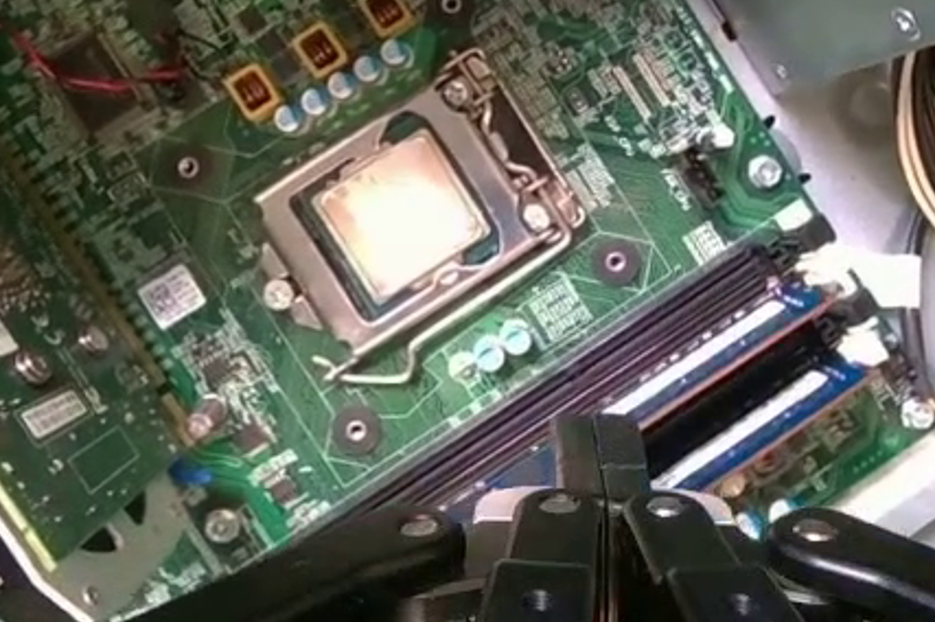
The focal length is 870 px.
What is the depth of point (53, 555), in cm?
13.6
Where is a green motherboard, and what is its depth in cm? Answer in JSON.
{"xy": [430, 128], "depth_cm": 20.7}
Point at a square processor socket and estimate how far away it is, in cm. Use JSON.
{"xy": [441, 204], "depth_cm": 20.7}
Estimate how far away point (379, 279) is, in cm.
20.6
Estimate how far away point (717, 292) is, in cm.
21.0
